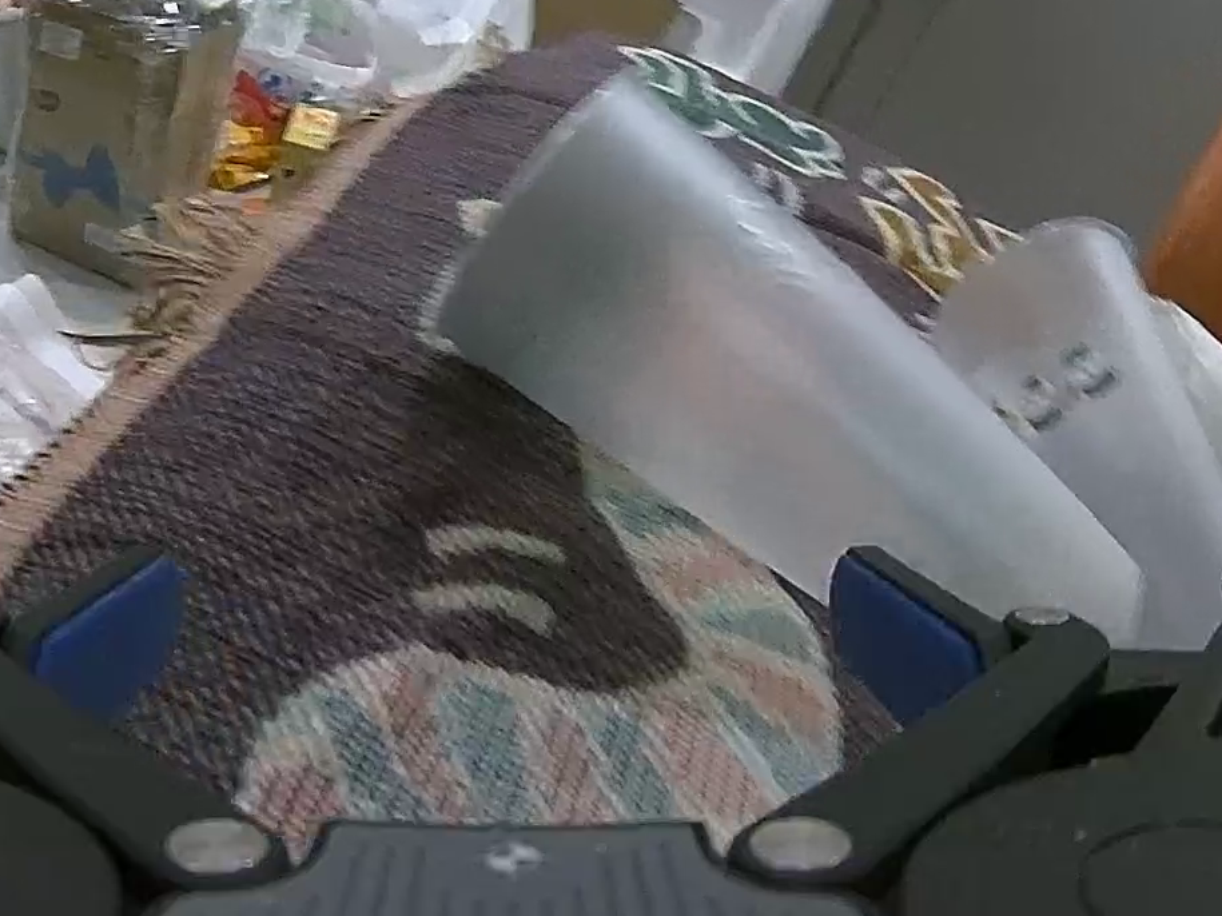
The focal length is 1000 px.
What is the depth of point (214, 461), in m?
0.202
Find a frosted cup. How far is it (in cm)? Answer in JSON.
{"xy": [635, 290], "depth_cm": 20.9}
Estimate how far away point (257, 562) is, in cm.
18.7
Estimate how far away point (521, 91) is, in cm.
41.0
